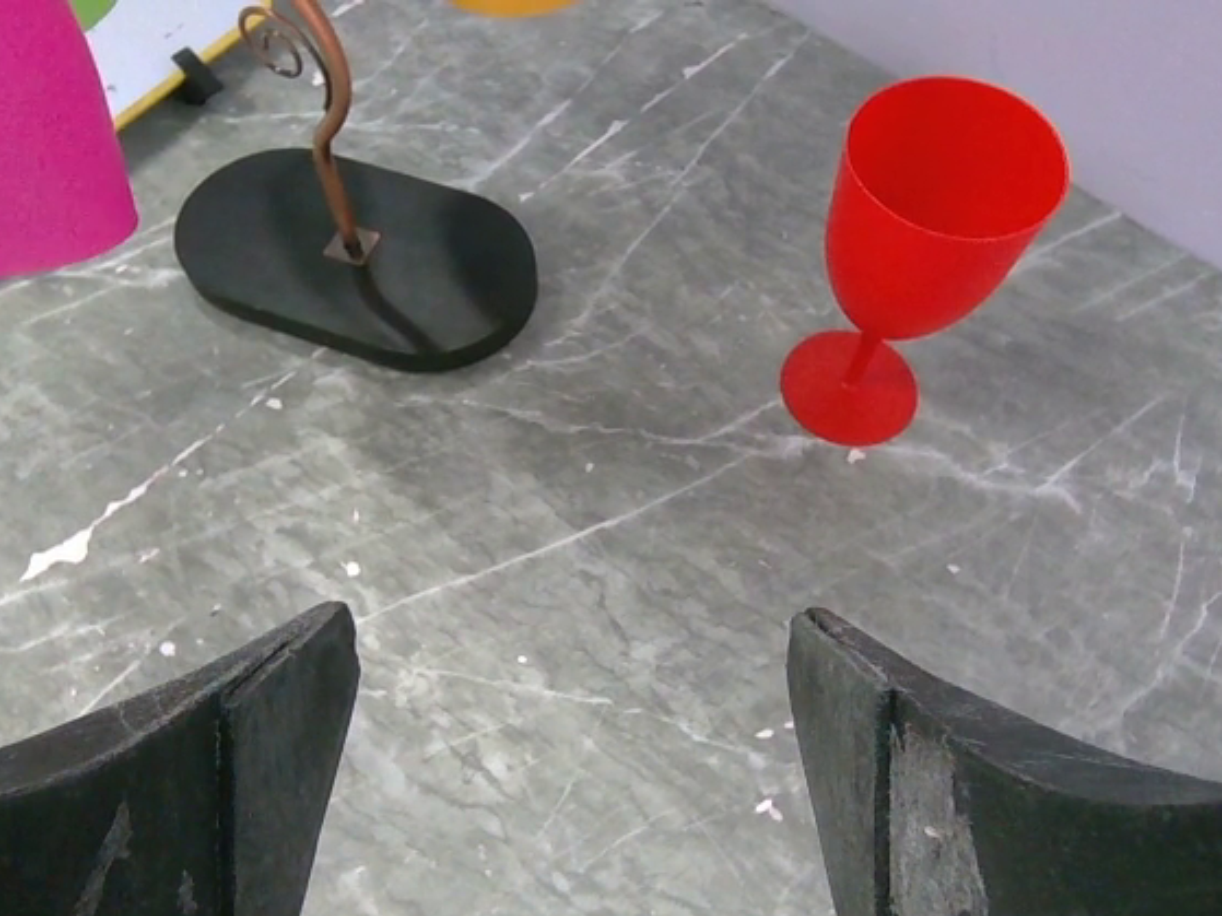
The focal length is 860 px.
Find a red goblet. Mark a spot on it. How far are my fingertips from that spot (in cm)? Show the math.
Where the fingertips would meet: at (586, 615), depth ≈ 14.9 cm
Red goblet: at (954, 169), depth ≈ 36.0 cm
Ahead = object depth - fingertip depth = 36.0 - 14.9 = 21.1 cm
Right of the fingertips ≈ 15.0 cm
Down from the fingertips ≈ -16.4 cm
Distance = sqrt(ahead^2 + right^2 + down^2) = sqrt(21.1^2 + 15.0^2 + (-16.4)^2) = 30.6 cm
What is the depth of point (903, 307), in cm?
35.1
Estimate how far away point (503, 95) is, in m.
0.572
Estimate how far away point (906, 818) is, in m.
0.095
